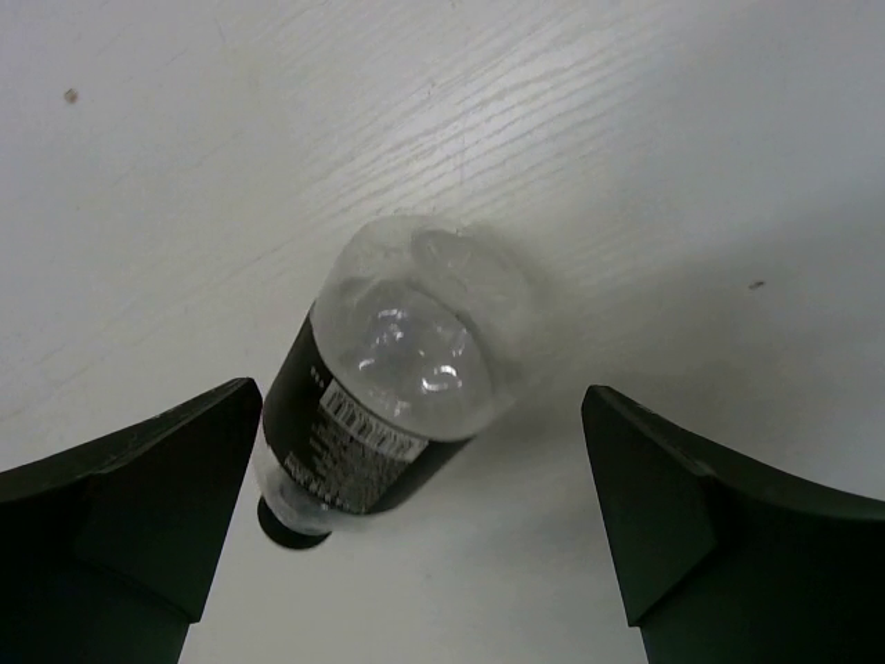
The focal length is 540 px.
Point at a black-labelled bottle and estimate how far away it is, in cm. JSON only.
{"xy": [404, 363], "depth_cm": 13.3}
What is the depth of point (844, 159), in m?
0.153
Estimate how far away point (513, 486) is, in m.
0.205
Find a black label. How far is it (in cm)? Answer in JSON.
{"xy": [349, 457], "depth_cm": 14.7}
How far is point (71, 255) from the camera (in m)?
0.240
